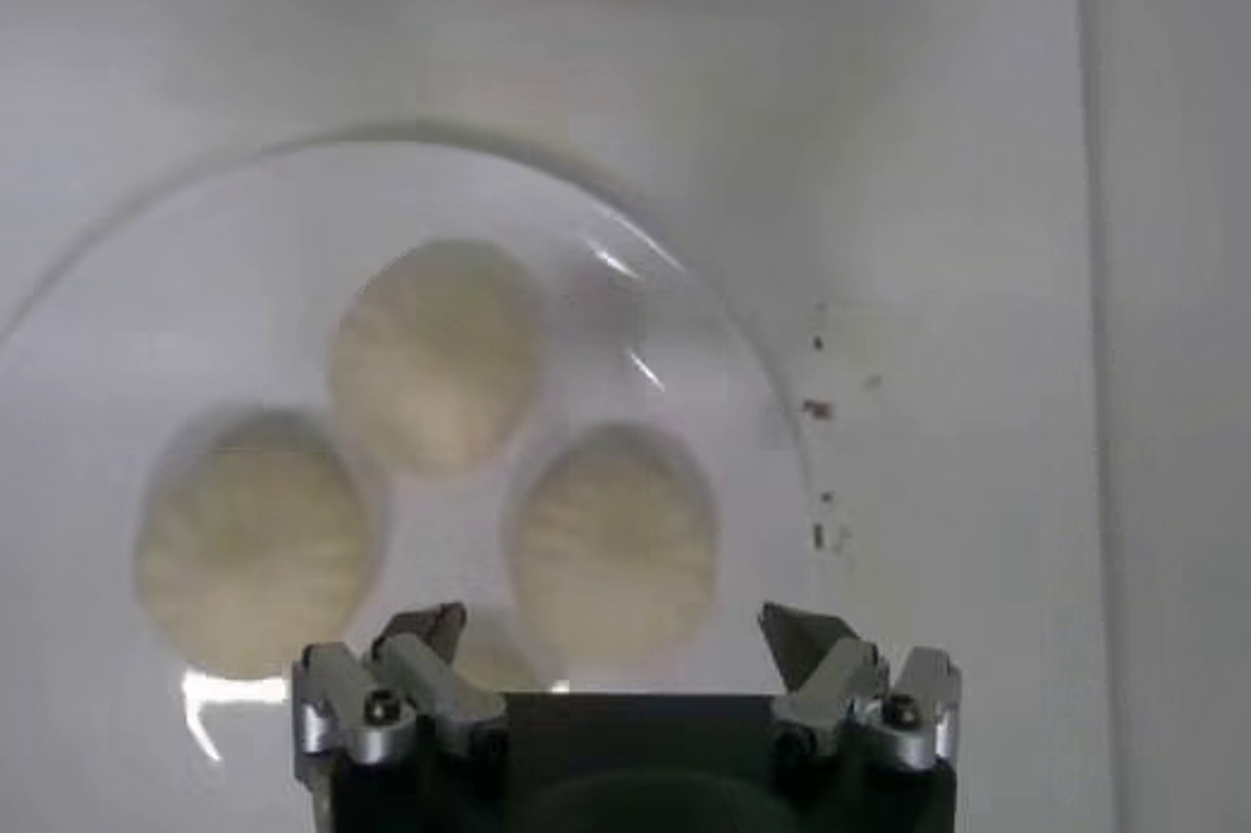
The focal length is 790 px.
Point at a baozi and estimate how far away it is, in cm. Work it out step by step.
Location: (613, 539)
Edge pixels: (613, 427), (613, 666)
Apparent span = 666 − 427 = 239 px
True span ≈ 9.7 cm
Depth = focal length × true span / apparent span = 790 × 9.7 / 239 = 32.1 cm
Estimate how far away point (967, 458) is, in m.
0.360
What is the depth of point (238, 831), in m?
0.281
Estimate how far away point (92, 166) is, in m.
0.295
